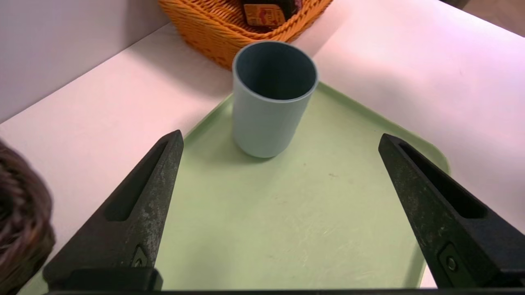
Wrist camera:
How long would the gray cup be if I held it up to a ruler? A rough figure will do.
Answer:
4in
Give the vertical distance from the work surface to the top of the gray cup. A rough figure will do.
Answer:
4in
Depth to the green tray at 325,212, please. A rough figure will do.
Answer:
11in
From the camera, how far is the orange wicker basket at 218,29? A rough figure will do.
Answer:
11in
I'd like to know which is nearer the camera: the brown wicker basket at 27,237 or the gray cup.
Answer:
The brown wicker basket
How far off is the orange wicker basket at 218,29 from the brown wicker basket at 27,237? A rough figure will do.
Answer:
9in
